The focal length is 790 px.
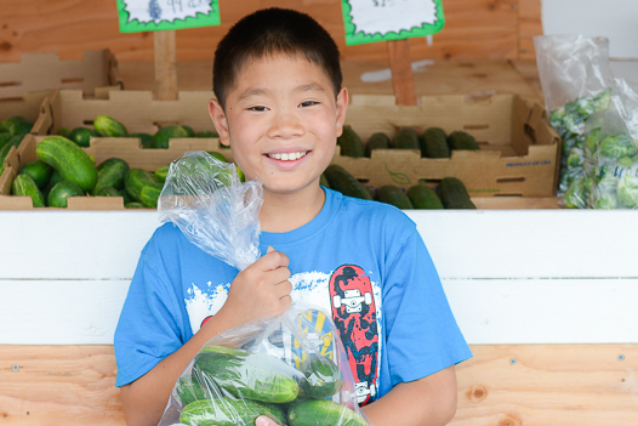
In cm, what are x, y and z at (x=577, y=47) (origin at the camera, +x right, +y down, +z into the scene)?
(80, -51, 246)

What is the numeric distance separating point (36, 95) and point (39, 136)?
603 mm

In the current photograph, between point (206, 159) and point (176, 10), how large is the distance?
1.01m

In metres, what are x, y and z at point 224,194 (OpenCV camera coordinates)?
(-0.16, -0.03, 1.30)

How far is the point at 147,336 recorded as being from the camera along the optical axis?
1327 mm

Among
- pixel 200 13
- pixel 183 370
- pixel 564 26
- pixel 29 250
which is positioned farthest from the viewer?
pixel 564 26

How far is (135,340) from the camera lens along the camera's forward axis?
4.36ft

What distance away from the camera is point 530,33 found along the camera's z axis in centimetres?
354

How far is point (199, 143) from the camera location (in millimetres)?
2288

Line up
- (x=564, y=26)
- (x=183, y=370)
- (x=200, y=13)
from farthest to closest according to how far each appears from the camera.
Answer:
(x=564, y=26), (x=200, y=13), (x=183, y=370)

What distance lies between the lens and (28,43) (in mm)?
3556

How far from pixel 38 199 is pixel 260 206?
855 millimetres

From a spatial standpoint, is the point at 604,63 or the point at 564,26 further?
the point at 564,26

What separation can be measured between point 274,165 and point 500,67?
2.37 metres

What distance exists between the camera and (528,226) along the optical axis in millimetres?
1767

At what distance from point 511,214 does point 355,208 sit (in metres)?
0.50

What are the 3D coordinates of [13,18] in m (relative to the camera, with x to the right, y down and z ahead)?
(-1.42, -0.90, 3.55)

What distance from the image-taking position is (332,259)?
1.35 metres

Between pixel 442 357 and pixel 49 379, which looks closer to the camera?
pixel 442 357

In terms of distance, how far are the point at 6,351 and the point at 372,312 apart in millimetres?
894

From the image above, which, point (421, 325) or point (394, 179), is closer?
point (421, 325)

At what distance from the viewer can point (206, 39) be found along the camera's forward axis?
357 cm

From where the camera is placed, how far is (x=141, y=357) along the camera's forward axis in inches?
51.9
